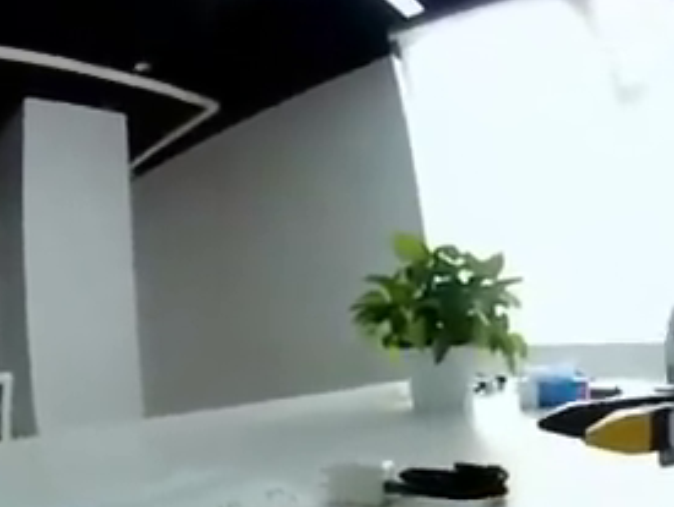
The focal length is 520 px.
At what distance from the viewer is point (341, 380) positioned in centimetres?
279.1

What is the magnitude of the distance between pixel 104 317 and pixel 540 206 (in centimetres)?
244.9

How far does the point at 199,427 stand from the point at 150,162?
3.433 m

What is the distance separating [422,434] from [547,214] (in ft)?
6.190

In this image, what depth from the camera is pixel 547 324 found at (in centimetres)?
229.4

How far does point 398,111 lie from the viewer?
2.773 meters

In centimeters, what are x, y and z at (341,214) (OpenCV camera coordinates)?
(3.3, -21.9, 290.9)

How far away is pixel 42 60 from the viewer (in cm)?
242.5

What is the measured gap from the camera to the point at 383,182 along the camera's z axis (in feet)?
9.148

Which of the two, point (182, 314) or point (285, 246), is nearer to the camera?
point (285, 246)

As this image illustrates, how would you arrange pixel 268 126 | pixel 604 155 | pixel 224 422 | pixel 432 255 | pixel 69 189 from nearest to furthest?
pixel 224 422 → pixel 432 255 → pixel 604 155 → pixel 69 189 → pixel 268 126

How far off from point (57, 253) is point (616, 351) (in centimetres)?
288.9

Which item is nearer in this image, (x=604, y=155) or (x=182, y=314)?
(x=604, y=155)

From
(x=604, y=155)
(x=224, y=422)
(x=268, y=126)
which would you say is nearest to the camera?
(x=224, y=422)

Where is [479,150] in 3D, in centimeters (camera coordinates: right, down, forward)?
(73.6, -55.3, 257.2)

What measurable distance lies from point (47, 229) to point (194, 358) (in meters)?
1.400

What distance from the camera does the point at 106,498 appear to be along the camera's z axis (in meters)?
0.419

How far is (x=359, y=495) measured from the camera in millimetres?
394

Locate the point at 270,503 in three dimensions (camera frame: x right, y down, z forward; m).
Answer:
(-0.041, 0.169, 0.322)

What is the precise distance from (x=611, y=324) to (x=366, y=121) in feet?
5.327

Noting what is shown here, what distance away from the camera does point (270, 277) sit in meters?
3.152

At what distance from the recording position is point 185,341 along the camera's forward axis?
3.543 m

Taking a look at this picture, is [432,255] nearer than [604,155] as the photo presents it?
Yes
